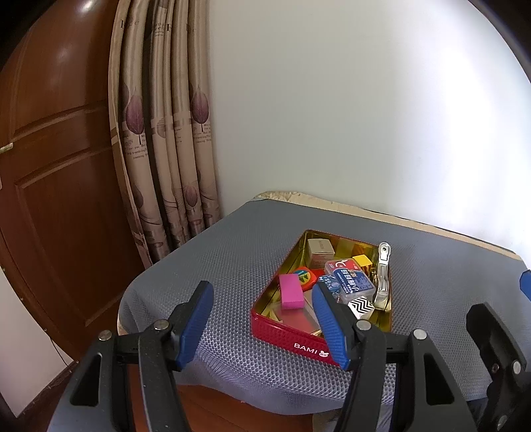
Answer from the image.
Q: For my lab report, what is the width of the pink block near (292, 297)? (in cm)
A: 3.1 centimetres.
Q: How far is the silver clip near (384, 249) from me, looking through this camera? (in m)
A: 0.327 metres.
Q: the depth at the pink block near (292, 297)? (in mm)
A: 265 millimetres.
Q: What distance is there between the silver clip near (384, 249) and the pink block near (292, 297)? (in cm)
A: 20.3 centimetres.
